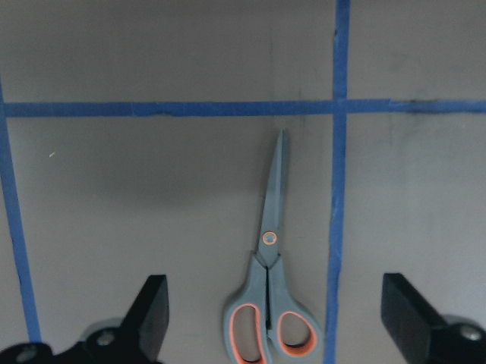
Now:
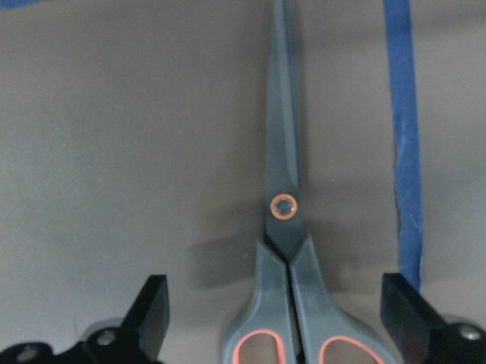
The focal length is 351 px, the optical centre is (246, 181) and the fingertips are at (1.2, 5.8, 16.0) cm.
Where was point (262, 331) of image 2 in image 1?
[249, 304]
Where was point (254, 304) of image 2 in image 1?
[246, 288]
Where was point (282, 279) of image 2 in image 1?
[263, 277]
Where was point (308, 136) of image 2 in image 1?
[287, 202]
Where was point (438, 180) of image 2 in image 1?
[352, 232]
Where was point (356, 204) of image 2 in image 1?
[308, 240]
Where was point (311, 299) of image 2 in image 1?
[278, 290]
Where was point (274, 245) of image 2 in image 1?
[262, 257]
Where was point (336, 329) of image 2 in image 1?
[289, 307]
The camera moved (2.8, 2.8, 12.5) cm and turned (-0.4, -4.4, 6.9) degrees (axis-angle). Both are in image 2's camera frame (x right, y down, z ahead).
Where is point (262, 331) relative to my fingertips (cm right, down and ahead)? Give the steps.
In image 1: (249, 304)
Lens distortion: small
With the camera's turn undone = (249, 304) rotated by (0.4, 4.4, -6.9) degrees = (291, 299)
Parallax in y = 299 - 331 = -32 px
Pixels from centre = 299 - 181 = 118 px
Depth = (focal length * move down - pixels from centre * move ahead) / parallax = (351 * 2.8 - 118 * 12.5) / (-32) = (982.8 - 1475) / (-32) = -492.2 / (-32) = 15.4 cm
Right of the camera = (x - centre x) * depth / focal length = (262 - 246) * 15.4 / 351 = 0.7 cm
Down from the camera = (y - centre y) * depth / focal length = (331 - 181) * 15.4 / 351 = 6.6 cm
From the fingertips = (right, down, depth) - fingertips = (0.7, 6.6, 15.4) - (1.2, 5.8, 16.0) = (-0.5, 0.8, -0.6) cm
Is that point where the fingertips would close? yes
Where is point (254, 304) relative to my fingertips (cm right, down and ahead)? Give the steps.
In image 1: (246, 288)
Lens distortion: small
With the camera's turn undone = (246, 288) rotated by (0.4, 4.4, -6.9) degrees = (286, 283)
Parallax in x = 286 - 254 = 32 px
Pixels from centre = 286 - 246 = 40 px
Depth = (focal length * move right - pixels from centre * move ahead) / parallax = (351 * 2.8 - 40 * 12.5) / 32 = (982.8 - 500) / 32 = 482.8 / 32 = 15.1 cm
Right of the camera = (x - centre x) * depth / focal length = (254 - 246) * 15.1 / 351 = 0.3 cm
Down from the camera = (y - centre y) * depth / focal length = (304 - 181) * 15.1 / 351 = 5.3 cm
From the fingertips = (right, down, depth) - fingertips = (0.3, 5.3, 15.1) - (1.2, 5.8, 16.0) = (-0.9, -0.5, -0.9) cm
Is that point where the fingertips would close? yes
